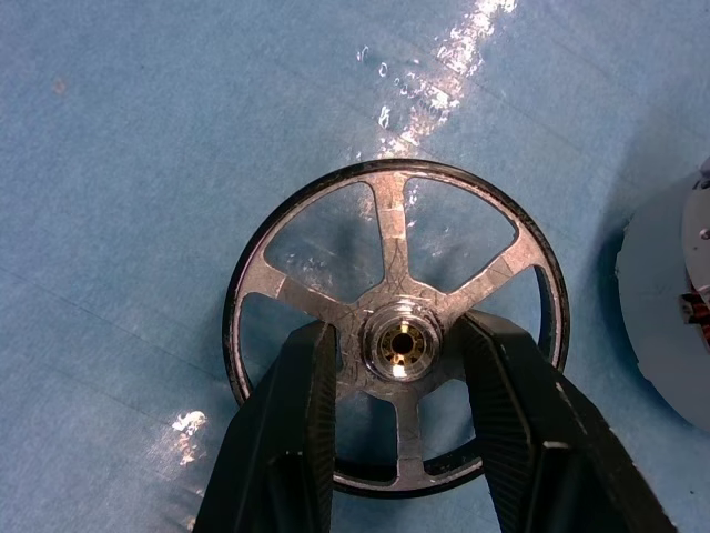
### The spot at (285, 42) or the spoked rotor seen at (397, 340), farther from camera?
My answer is the spot at (285, 42).

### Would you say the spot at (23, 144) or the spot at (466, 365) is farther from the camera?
The spot at (23, 144) lies farther out.

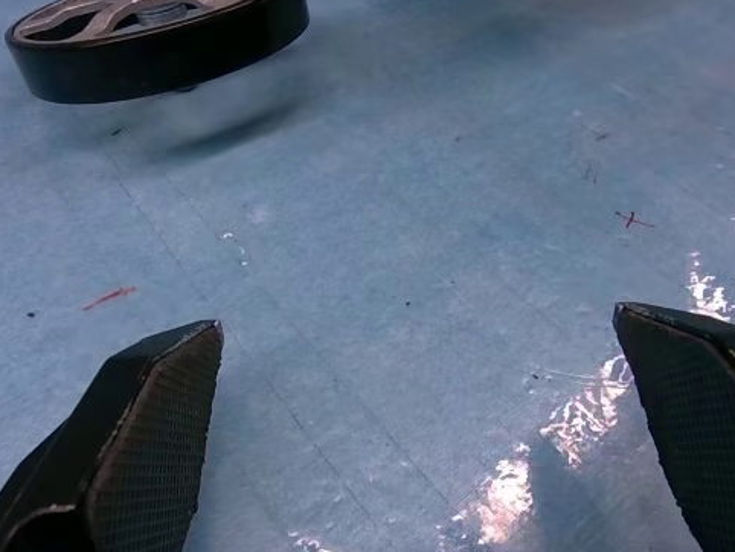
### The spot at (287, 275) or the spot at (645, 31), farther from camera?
My answer is the spot at (645, 31).

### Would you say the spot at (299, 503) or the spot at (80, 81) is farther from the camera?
The spot at (80, 81) lies farther out.

